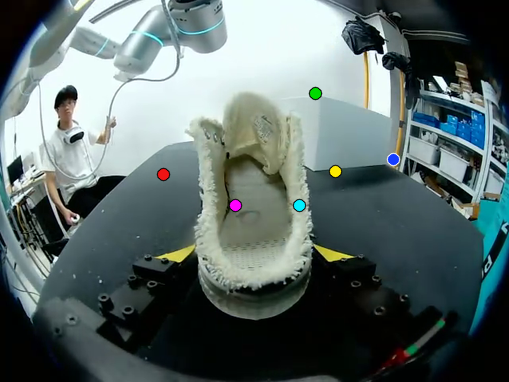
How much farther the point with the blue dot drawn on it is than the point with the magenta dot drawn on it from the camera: 1377mm.
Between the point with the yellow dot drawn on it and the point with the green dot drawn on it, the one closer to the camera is the point with the yellow dot drawn on it.
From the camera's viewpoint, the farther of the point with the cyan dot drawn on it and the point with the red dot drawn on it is the point with the red dot drawn on it.
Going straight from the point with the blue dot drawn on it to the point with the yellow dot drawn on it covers 2045mm.
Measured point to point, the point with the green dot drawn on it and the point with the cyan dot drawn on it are 1692mm apart.
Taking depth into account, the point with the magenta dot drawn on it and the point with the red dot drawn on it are 200mm apart.
